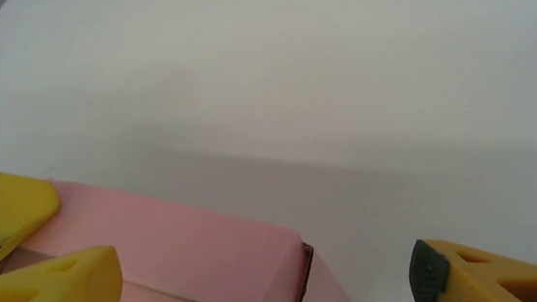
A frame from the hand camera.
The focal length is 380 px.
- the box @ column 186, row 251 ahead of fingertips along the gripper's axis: 0.04 m
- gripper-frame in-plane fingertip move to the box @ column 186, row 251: 0.03 m left, then 0.03 m down
